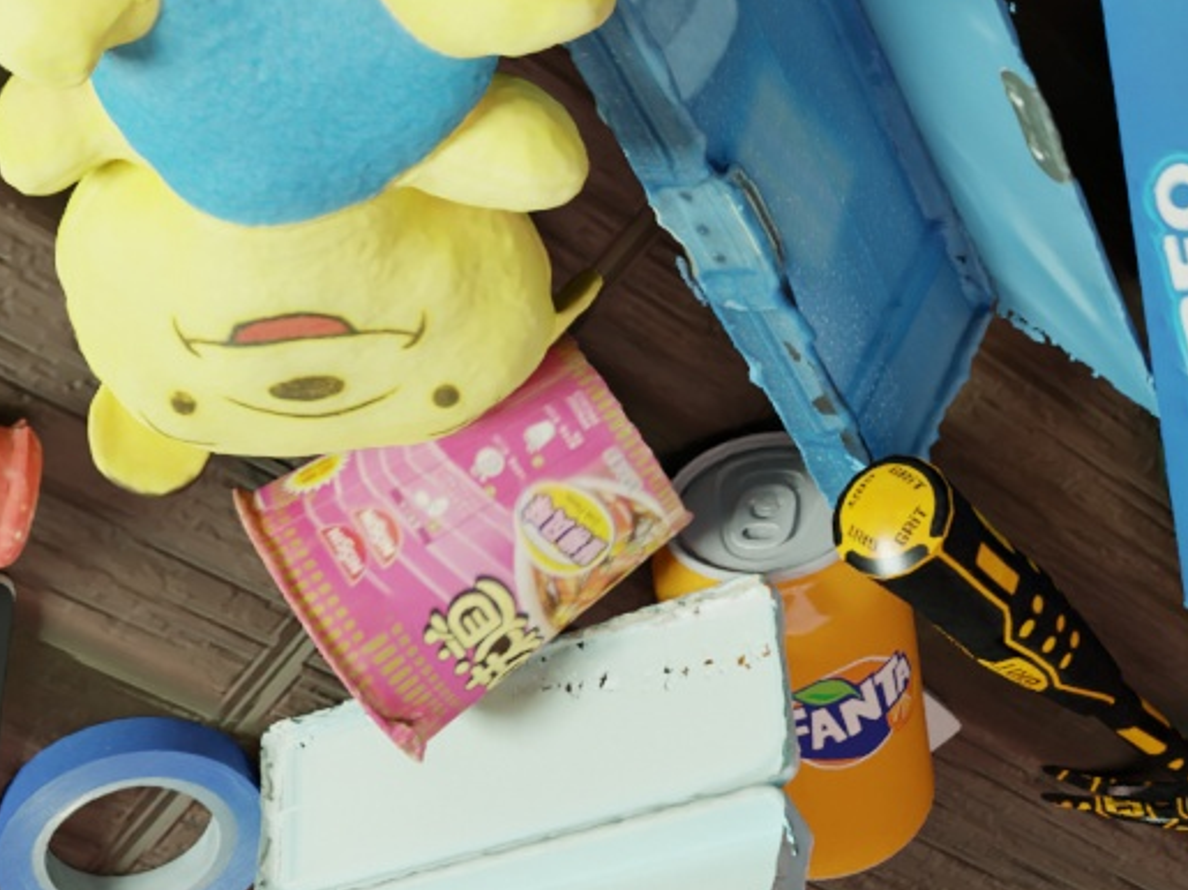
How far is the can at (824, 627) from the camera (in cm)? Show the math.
Endpoints: (701, 453), (909, 844)
Real span ≈ 14.5 cm
Span in pixels = sqrt((909 - 701)^2 + (844 - 453)^2) = 443 px
Focal length ≈ 2120 px
Distance = focal length * real span / span in pixels = 2120 * 14.5 / 443 = 69.4 cm
